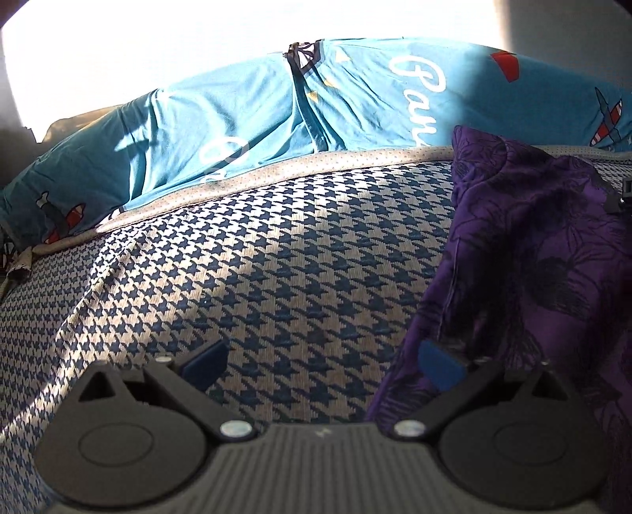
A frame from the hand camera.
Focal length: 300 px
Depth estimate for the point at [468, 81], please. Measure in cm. 33.1 centimetres.
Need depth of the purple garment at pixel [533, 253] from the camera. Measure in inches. 7.6 inches.
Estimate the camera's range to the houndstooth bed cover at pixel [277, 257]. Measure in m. 0.273 metres.
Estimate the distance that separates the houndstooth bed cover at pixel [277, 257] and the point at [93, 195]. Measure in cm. 38.8 centimetres.
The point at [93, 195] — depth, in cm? 38.2 centimetres.
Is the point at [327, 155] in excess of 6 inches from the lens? Yes.
